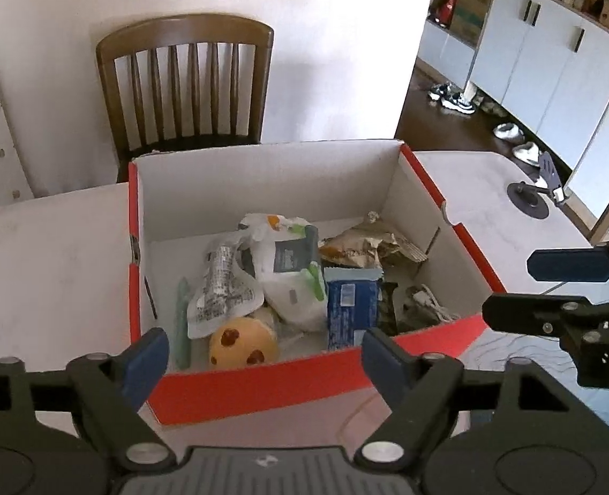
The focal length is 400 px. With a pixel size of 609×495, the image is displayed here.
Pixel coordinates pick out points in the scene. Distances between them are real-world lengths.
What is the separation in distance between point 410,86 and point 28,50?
243.3cm

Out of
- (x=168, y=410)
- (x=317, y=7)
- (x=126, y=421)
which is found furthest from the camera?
(x=317, y=7)

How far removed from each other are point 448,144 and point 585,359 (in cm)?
226.9

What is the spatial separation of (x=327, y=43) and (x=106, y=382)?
119.5 cm

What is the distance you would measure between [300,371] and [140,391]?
154 millimetres

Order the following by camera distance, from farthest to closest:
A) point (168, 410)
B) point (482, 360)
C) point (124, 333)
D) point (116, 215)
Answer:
point (116, 215), point (482, 360), point (124, 333), point (168, 410)

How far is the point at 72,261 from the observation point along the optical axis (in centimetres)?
37.3

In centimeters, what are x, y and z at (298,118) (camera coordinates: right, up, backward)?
(-1.6, 42.0, -125.9)

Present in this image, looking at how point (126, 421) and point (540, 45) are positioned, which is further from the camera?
point (540, 45)

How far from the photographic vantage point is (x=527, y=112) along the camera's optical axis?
204.9 cm

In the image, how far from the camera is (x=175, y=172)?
35.3cm

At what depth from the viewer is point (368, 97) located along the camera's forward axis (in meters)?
1.296

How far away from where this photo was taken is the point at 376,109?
1.351 m

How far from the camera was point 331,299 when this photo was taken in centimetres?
34.2

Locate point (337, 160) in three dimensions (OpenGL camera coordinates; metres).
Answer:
(0.034, 0.088, -0.400)

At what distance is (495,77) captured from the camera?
2188 millimetres

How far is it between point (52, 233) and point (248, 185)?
0.235 meters

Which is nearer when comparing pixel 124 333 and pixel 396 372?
pixel 396 372

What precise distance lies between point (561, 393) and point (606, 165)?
2.234m

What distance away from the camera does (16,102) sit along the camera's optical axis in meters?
0.816

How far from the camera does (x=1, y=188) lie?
756 millimetres

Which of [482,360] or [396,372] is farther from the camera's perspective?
[482,360]

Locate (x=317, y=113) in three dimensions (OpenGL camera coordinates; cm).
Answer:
(4.7, 43.8, -127.1)
